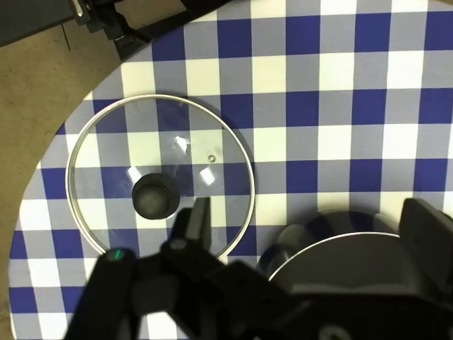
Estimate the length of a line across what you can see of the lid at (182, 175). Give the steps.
True size ≈ 24.6 cm
Edges: (66, 174), (253, 176)
Size in the image = √((253 - 66)² + (176 - 174)²) = 187 px
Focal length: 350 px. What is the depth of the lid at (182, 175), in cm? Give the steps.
Depth = focal length · true size / size in the image = 350 · 24.6 / 187 = 46.0 cm
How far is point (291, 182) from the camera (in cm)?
44.7
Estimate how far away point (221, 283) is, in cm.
9.0
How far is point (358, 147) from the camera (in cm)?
43.4
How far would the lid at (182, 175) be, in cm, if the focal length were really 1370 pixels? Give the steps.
Depth = focal length · true size / size in the image = 1370 · 24.6 / 187 = 180.2 cm
